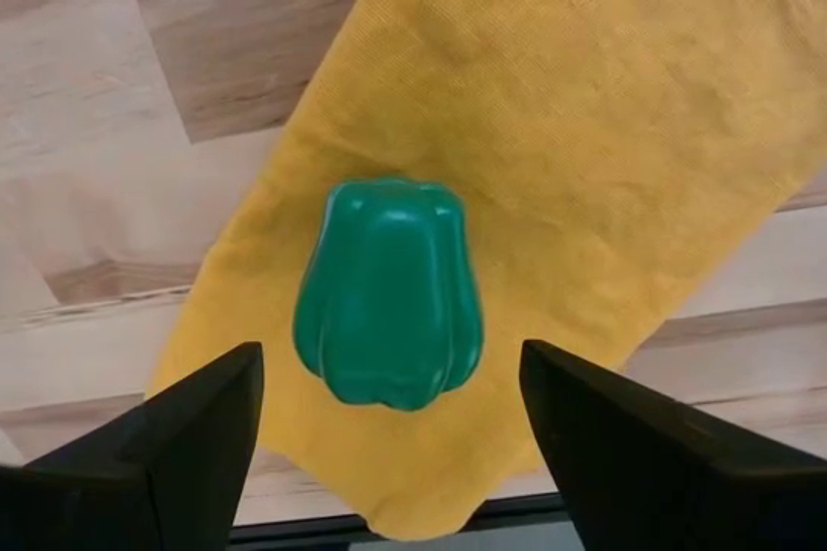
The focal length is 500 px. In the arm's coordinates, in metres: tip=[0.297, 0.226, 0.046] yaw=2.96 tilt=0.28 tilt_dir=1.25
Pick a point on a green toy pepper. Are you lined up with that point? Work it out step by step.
Green toy pepper: at (391, 294)
Where the gripper would land: (397, 358)
Offset right in the image ≈ -0.002 m
Offset up in the image ≈ 0.012 m
Image right, in the arm's axes = (cos(yaw), sin(yaw)) = (cos(2.96), sin(2.96)) = (-0.984, 0.181)
Image up, in the arm's axes = (-sin(yaw), cos(yaw)) = (-0.181, -0.984)
Move = offset right * image right + offset up * image up = -0.002 * (-0.984, 0.181) + 0.012 * (-0.181, -0.984) = (0.000, -0.012) m
Target = tip + move = (0.297, 0.226) + (0.000, -0.012) = (0.297, 0.214) m
Length of the move = sqrt(0.000^2 + (-0.012)^2) = 0.012 m
Lined up (within 0.02 m)? 0.012 < 0.02, so yes
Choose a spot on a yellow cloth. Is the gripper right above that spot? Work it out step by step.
Yellow cloth: at (587, 140)
Where the gripper would land: (397, 358)
Offset right in the image ≈ 0.045 m
Offset up in the image ≈ 0.036 m
Image right, in the arm's axes = (cos(yaw), sin(yaw)) = (cos(2.96), sin(2.96)) = (-0.984, 0.181)
Image up, in the arm's axes = (-sin(yaw), cos(yaw)) = (-0.181, -0.984)
Move = offset right * image right + offset up * image up = 0.045 * (-0.984, 0.181) + 0.036 * (-0.181, -0.984) = (-0.051, -0.027) m
Target = tip + move = (0.297, 0.226) + (-0.051, -0.027) = (0.246, 0.199) m
Length of the move = sqrt((-0.051)^2 + (-0.027)^2) = 0.058 m
Lined up (within 0.02 m)? 0.058 >= 0.02, so no
